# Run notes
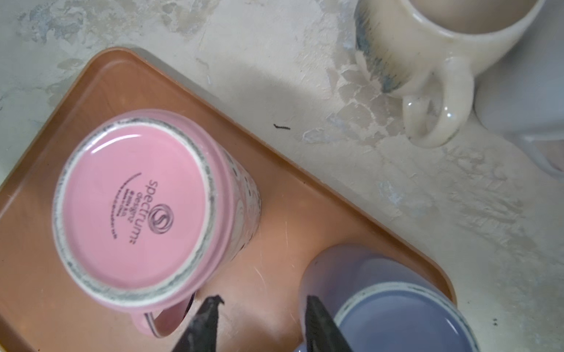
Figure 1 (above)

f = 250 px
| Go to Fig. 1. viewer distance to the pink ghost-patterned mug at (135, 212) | 0.11 m. |
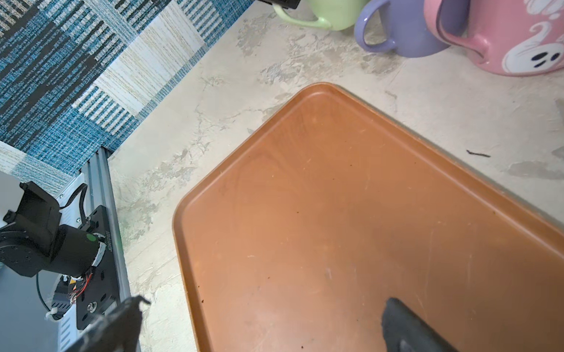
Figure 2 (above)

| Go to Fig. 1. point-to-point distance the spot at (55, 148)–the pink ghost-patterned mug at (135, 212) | 0.21 m. |
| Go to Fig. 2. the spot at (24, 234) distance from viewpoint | 0.26 m. |
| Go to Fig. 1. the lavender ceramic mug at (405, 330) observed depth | 0.13 m. |
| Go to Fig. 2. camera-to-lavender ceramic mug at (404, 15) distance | 0.25 m. |
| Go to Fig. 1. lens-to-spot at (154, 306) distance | 0.10 m. |
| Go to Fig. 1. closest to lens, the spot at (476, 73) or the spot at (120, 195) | The spot at (120, 195). |
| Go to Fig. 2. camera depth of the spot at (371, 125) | 0.27 m. |
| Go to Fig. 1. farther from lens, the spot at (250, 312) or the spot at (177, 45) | The spot at (177, 45). |
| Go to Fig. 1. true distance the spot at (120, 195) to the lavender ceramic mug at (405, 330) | 0.15 m. |
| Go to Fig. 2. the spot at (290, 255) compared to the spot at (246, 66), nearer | The spot at (290, 255). |
